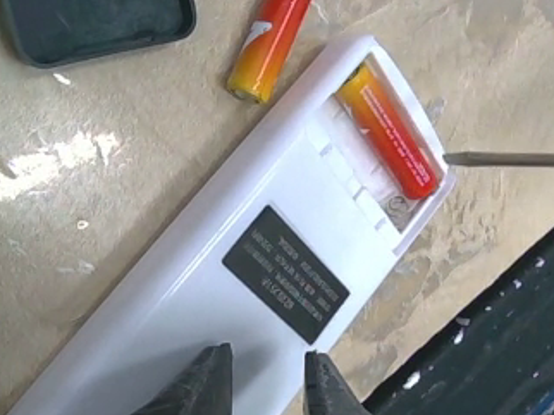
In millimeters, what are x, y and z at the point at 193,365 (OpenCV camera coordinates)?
(-17, 32, 133)

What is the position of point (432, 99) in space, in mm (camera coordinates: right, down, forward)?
(47, -32, 203)

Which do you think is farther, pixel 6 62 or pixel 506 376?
pixel 506 376

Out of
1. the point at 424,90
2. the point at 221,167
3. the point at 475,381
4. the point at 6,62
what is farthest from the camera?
the point at 475,381

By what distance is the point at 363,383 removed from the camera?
206 mm

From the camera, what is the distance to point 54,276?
144 mm

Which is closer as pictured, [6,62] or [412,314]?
[6,62]

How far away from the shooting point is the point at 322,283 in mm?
165

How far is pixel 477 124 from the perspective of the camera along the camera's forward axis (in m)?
0.216

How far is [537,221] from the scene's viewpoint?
0.246m

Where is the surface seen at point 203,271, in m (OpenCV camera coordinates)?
(-0.016, 0.014, 0.145)

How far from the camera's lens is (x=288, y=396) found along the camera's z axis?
0.541 ft

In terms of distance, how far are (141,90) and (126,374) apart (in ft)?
0.201

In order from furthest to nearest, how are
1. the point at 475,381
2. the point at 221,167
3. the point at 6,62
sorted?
1. the point at 475,381
2. the point at 221,167
3. the point at 6,62

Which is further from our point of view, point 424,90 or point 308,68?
point 424,90

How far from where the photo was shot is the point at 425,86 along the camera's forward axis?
0.200m

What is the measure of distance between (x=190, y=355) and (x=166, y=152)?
4.6cm

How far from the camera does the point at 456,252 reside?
0.222 metres

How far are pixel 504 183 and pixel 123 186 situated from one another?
0.455ft

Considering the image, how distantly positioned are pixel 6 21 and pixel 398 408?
0.520 feet

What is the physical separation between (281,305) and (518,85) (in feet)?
0.403

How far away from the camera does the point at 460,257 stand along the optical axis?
0.734ft
